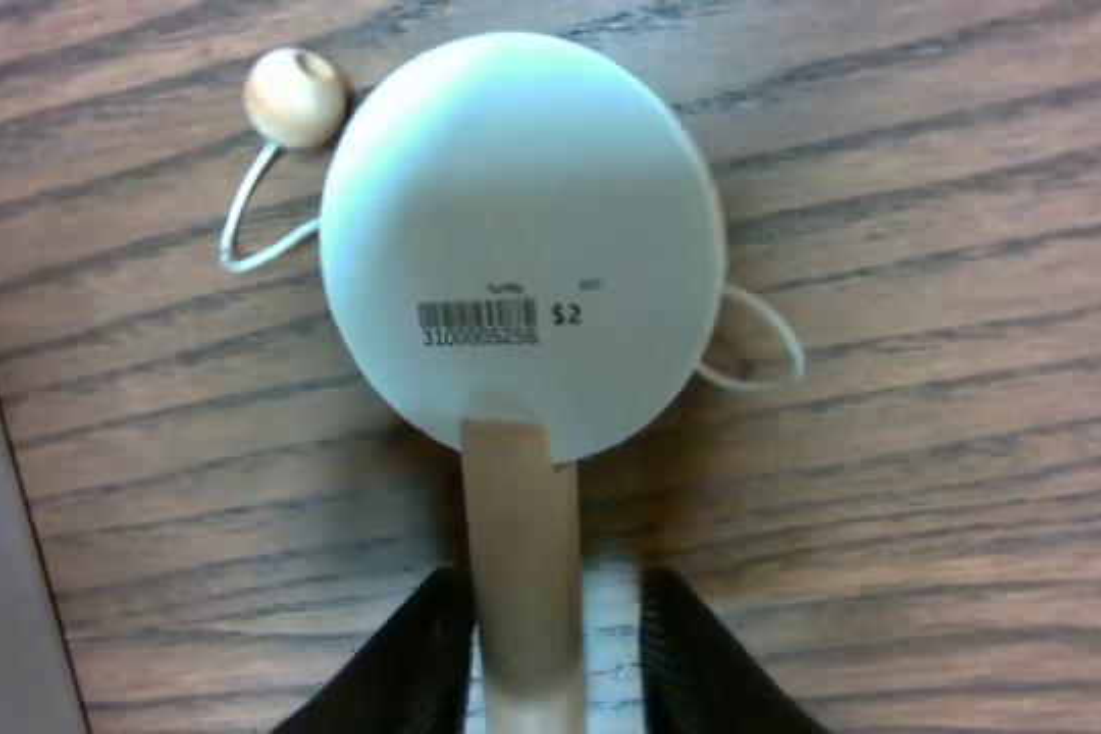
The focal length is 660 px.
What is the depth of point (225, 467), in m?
0.100
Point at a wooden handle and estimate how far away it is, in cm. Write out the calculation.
Pixel: (520, 492)
Edge pixels: (474, 579), (580, 574)
Span in the image = sqrt((580 - 474)**2 + (579 - 574)**2) = 106 px
Real span ~ 1.4 cm
Distance from the camera = focal length * real span / span in the image = 660 * 1.4 / 106 = 8.7 cm
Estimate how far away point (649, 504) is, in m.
0.099
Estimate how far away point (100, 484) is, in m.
0.101
